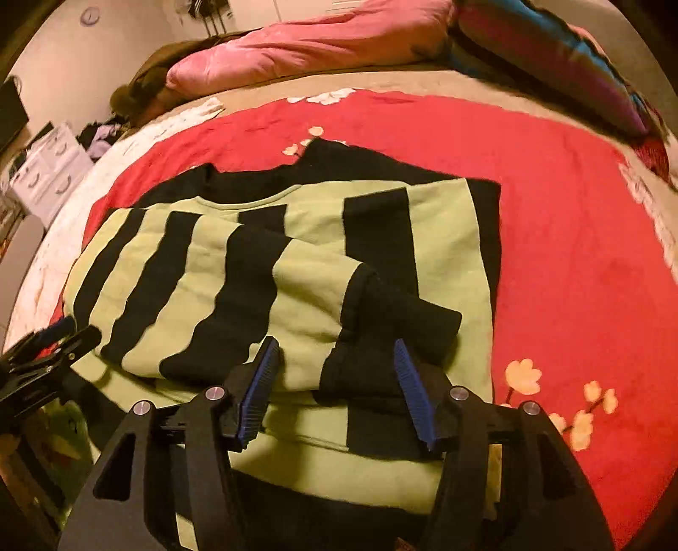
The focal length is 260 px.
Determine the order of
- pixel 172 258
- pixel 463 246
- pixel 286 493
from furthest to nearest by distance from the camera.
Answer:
pixel 172 258 → pixel 463 246 → pixel 286 493

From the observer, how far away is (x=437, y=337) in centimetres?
10.9

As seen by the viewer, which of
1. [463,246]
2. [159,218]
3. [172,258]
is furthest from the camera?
[159,218]

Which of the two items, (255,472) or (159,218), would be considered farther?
(159,218)

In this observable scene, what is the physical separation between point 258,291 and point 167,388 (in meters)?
0.089

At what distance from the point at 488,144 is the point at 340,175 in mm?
164

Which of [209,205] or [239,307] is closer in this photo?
[239,307]

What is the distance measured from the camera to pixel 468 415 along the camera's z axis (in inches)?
2.46

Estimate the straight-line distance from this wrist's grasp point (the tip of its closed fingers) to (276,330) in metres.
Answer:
0.034

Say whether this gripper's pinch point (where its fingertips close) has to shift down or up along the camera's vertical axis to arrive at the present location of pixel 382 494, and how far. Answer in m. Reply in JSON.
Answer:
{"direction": "down", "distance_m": 0.059}

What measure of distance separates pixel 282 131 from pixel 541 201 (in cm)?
28.0

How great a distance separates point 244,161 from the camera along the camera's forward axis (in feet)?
0.811

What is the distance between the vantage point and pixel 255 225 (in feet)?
0.592

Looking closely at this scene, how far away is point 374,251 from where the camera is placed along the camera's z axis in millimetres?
151

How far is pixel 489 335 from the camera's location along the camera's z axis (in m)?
0.112

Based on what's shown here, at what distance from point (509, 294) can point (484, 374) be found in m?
0.058

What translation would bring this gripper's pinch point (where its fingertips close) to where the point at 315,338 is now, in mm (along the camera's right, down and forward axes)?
(-12, -7, -3)

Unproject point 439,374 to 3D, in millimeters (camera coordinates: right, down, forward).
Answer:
(37, 35, 85)

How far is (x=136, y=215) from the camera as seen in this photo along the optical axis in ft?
0.672

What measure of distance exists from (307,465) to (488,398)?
90 mm

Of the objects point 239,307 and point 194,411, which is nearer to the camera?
point 194,411

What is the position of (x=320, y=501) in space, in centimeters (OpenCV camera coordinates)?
(-0.7, 10.2, 8.6)

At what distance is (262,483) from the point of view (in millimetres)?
93

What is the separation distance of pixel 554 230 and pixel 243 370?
0.737 feet

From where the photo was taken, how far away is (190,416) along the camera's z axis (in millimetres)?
62

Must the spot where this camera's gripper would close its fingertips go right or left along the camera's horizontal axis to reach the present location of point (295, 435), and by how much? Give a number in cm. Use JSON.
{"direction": "left", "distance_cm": 2.1}

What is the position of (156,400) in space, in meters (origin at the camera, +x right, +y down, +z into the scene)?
(-0.116, 0.078, 0.124)
